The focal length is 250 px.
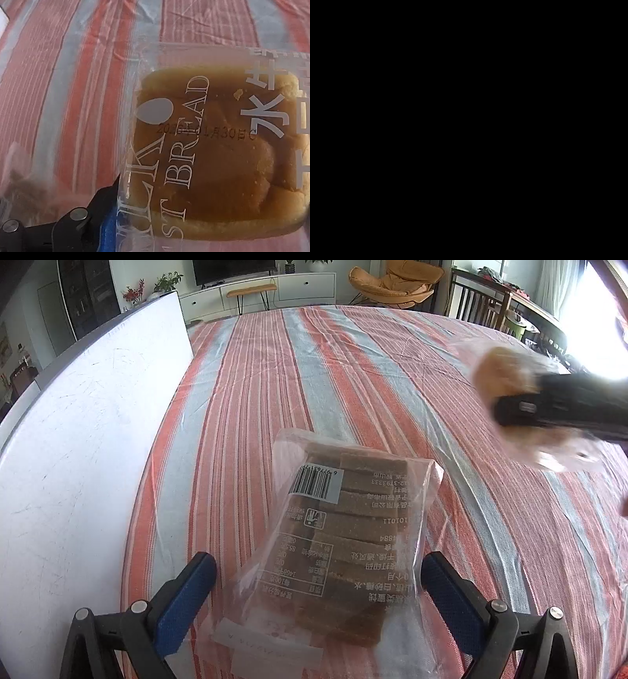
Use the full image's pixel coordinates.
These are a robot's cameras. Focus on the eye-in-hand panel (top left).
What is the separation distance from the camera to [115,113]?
18.9 centimetres

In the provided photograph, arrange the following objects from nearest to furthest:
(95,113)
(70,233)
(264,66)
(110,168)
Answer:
(70,233) < (264,66) < (110,168) < (95,113)

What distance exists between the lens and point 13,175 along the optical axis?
0.192 metres

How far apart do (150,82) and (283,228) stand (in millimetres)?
80

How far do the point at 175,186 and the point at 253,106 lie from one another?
0.043 m

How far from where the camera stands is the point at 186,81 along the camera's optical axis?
0.106 metres

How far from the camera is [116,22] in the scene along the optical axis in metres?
0.233

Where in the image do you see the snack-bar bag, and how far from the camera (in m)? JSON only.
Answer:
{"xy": [25, 187], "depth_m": 0.183}

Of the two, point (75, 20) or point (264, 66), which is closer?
point (264, 66)

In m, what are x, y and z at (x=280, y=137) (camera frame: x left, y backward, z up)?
(-0.045, -0.084, -0.005)

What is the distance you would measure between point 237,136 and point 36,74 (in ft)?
0.706

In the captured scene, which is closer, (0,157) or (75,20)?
(0,157)

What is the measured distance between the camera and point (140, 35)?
0.217 metres

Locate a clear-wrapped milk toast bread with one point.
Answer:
[226,154]

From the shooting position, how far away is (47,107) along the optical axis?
0.210 meters

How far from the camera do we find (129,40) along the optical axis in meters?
0.217

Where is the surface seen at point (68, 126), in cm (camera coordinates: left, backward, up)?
(7.0, -19.6, -0.1)

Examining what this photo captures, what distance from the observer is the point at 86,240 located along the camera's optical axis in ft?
0.248

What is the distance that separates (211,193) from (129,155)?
0.037 m
